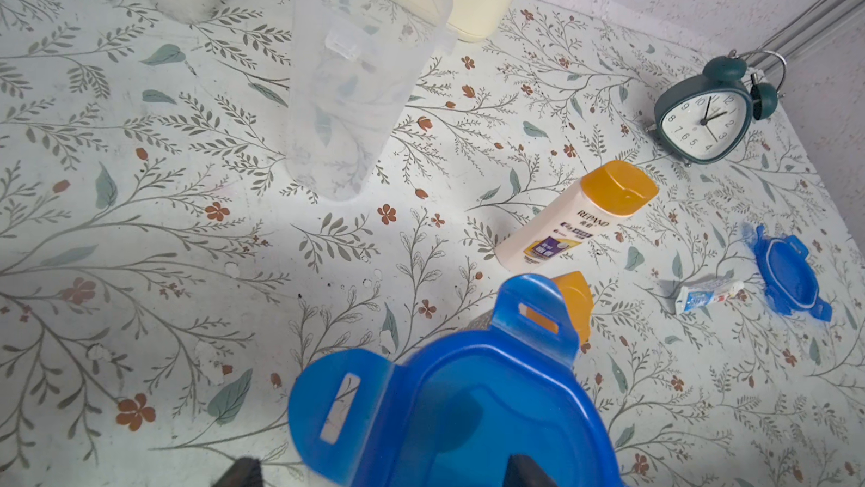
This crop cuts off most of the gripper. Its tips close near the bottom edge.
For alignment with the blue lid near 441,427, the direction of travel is right.
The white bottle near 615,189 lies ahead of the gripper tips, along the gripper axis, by 15.1 centimeters.
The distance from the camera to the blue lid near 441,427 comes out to 10.1 centimeters.
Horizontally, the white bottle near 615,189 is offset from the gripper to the right.
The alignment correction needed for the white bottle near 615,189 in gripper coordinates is 13.3 centimeters right and 3.0 centimeters up.
